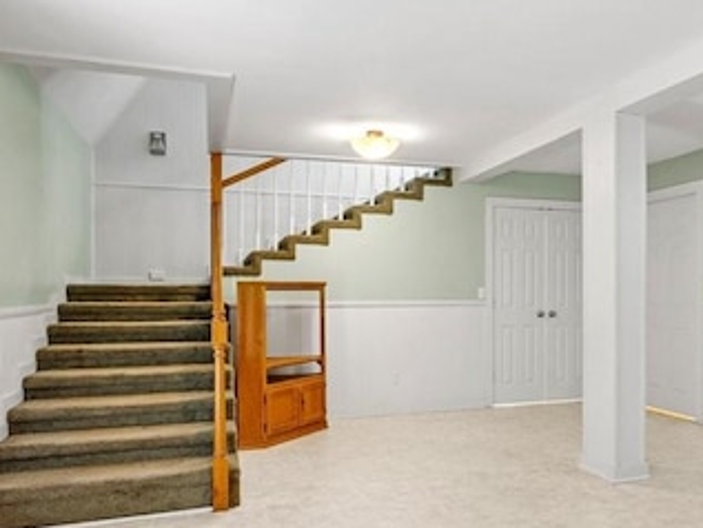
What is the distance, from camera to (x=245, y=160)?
692 centimetres

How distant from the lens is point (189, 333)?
5.29 metres

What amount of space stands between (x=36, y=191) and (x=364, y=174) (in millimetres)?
3219

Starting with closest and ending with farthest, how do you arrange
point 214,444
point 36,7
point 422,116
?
point 36,7 → point 214,444 → point 422,116

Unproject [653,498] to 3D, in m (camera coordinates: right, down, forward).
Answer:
(1.74, 1.34, 3.48)

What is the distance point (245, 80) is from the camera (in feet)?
13.9

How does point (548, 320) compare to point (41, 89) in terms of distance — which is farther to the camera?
point (548, 320)

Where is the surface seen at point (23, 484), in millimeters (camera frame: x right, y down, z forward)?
(-1662, 1153, 3574)

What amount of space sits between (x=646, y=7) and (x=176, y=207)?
546 centimetres

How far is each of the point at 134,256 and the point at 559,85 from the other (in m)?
4.85

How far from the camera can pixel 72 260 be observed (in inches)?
240

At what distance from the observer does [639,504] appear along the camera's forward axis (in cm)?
339

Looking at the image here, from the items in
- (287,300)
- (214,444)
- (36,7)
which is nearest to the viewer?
(36,7)

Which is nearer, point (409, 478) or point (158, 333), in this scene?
point (409, 478)

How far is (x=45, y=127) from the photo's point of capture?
5215mm

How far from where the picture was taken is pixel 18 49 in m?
3.87

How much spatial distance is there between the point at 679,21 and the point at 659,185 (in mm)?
3524

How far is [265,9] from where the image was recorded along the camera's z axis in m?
3.21

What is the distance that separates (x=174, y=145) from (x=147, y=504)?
4.67 m

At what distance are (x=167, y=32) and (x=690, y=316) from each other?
4.83 m

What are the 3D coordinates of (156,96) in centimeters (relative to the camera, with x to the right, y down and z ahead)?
(-197, -171, 749)

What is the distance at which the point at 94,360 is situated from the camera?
4.83 m

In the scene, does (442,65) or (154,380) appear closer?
(442,65)
